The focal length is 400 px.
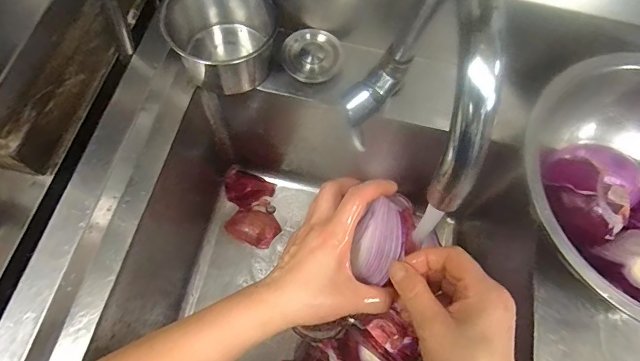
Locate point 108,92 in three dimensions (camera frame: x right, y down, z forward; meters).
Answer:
(-0.269, -0.111, 0.502)

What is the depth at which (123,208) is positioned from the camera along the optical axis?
44.5 centimetres

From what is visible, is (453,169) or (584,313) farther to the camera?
(584,313)

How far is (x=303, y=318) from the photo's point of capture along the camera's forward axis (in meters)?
0.306

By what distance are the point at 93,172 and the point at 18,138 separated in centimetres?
7.7

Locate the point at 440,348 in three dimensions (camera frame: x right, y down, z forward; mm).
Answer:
(80, 110, 261)

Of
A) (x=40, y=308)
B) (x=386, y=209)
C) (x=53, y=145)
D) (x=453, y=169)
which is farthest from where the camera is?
(x=53, y=145)

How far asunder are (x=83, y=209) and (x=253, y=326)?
0.825ft

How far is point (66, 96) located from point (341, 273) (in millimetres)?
379

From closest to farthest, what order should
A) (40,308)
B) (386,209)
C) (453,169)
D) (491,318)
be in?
(453,169) < (491,318) < (386,209) < (40,308)

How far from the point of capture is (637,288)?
1.263 ft

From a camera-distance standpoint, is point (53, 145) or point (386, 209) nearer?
point (386, 209)

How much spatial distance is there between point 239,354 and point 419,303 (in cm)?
14.1

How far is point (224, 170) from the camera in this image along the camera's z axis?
0.713 metres

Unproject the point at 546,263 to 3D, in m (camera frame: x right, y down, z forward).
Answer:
(0.255, 0.093, 0.444)

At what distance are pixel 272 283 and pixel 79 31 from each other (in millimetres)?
381

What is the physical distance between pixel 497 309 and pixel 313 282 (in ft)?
0.431

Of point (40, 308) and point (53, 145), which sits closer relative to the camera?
point (40, 308)

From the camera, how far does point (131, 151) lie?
461mm

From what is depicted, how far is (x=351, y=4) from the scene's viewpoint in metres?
0.518

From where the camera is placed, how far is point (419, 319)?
273 millimetres

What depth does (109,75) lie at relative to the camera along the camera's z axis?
502 mm

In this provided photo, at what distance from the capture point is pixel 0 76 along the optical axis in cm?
39.3
